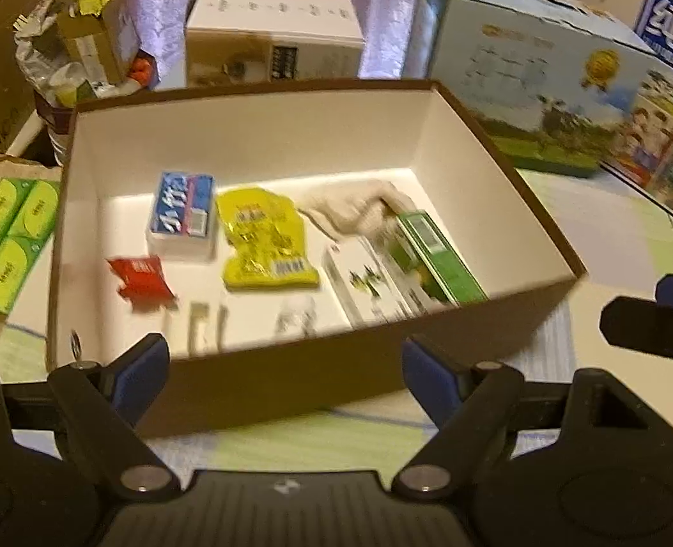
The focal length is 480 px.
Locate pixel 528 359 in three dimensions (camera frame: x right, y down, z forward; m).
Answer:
(0.170, 0.078, 0.395)

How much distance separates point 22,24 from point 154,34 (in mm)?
704

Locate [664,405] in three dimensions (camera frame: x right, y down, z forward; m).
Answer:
(0.328, 0.138, 0.379)

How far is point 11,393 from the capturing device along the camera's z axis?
8.0 cm

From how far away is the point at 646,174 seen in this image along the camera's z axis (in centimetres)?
56.3

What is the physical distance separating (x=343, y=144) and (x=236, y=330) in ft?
0.706

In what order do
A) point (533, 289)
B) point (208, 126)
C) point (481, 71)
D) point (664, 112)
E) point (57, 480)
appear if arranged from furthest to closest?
1. point (664, 112)
2. point (481, 71)
3. point (208, 126)
4. point (533, 289)
5. point (57, 480)

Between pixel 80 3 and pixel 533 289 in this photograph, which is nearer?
pixel 533 289

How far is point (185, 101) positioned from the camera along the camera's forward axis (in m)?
0.369

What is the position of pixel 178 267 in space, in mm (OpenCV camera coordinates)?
(-135, -4, 395)

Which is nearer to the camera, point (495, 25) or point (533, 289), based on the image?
point (533, 289)

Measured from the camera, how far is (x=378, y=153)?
1.602 feet

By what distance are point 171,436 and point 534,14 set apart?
0.497 metres

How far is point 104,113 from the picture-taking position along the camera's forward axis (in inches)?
13.71

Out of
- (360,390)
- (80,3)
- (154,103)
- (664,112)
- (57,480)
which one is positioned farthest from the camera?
(80,3)

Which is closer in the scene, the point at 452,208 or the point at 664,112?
the point at 452,208

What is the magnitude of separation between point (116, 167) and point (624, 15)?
918 millimetres

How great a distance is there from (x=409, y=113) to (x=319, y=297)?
0.685 ft

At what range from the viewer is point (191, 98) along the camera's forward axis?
36.9 centimetres

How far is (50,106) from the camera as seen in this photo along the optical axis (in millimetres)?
859

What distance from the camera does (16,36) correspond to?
2.413 ft

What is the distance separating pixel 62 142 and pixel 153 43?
672mm

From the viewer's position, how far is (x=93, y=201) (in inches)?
15.24
